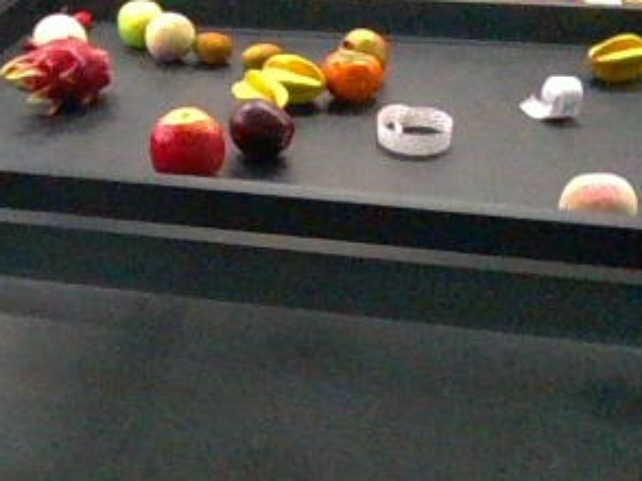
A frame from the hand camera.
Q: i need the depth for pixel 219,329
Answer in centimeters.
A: About 84.0 cm from the camera.
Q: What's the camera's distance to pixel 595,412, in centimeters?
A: I'd estimate 76.5 cm.
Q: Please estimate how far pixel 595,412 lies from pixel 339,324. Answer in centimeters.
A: Just about 24.0 cm.
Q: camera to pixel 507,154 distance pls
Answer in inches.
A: 45.9 in from the camera.
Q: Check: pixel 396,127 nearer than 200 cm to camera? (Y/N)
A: Y
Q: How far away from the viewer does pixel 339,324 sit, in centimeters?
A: Depth: 85.2 cm.
